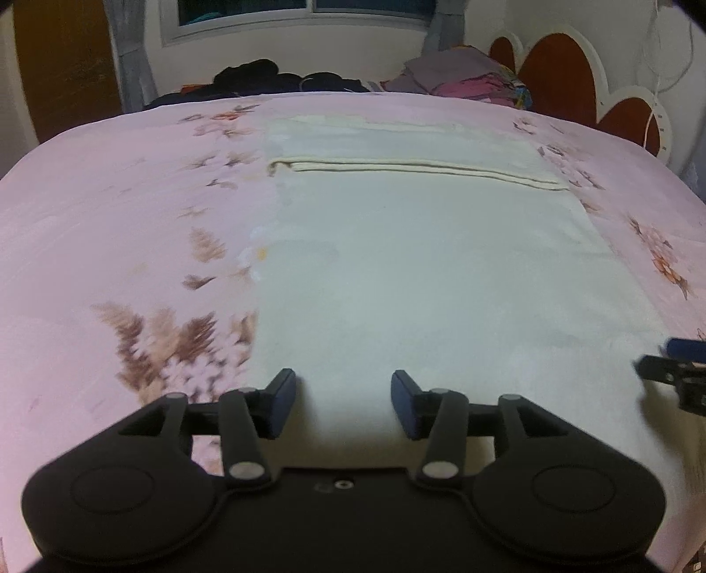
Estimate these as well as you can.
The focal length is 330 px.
- Give the depth of point (606, 263) relative to the camera.
- The camera is 10.4 in from point (606, 263).
- Estimate the distance between the camera and point (203, 298).
- Estimated at 8.4 in.
- is point (158, 239) nearer to camera compared to point (469, 161)
Answer yes or no.
- Yes.
- Tell me whether point (346, 563) is closer to the camera than point (560, 236). Answer yes or no.
- Yes.
